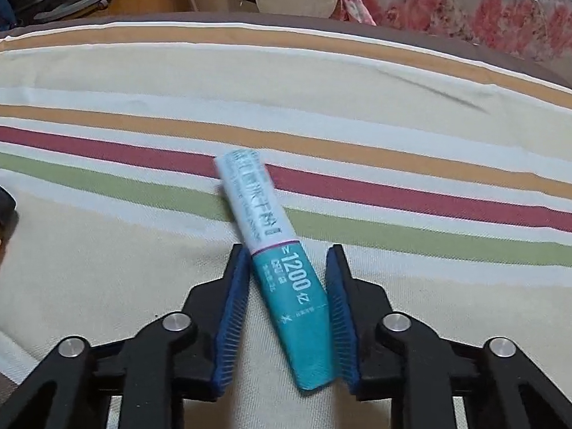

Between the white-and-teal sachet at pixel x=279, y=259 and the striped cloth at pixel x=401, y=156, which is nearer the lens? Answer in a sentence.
Looking at the striped cloth at pixel x=401, y=156 and the white-and-teal sachet at pixel x=279, y=259, the camera sits closer to the white-and-teal sachet.
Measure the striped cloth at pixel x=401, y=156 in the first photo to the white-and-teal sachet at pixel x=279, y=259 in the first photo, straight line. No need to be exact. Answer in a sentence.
The distance separating the striped cloth at pixel x=401, y=156 in the first photo and the white-and-teal sachet at pixel x=279, y=259 in the first photo is roughly 79mm.
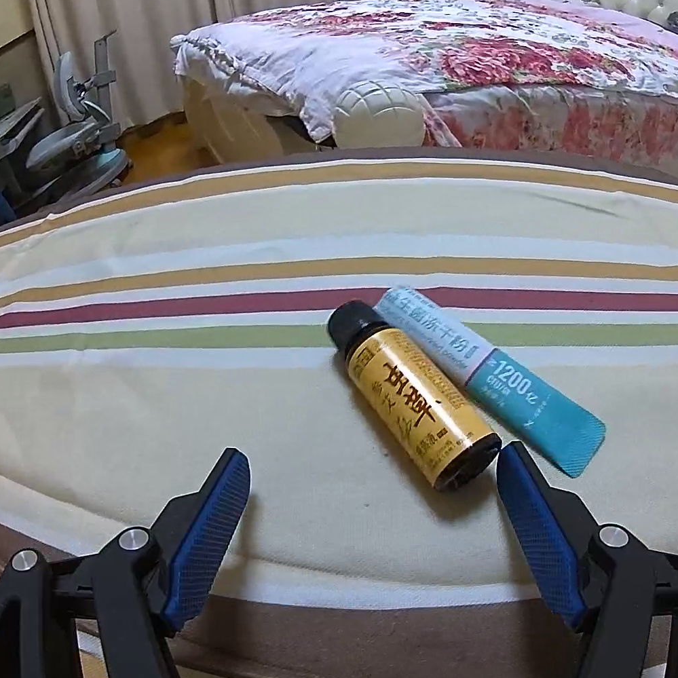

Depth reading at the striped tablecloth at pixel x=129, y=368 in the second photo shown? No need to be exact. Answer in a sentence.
From where the picture was taken, the striped tablecloth at pixel x=129, y=368 in the second photo shown is about 155mm away.
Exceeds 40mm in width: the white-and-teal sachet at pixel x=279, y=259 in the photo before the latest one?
No.
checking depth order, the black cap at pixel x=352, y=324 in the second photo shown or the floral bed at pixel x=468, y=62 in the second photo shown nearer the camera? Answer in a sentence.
The black cap at pixel x=352, y=324 in the second photo shown and the floral bed at pixel x=468, y=62 in the second photo shown differ in depth, and the closer of them is the black cap.
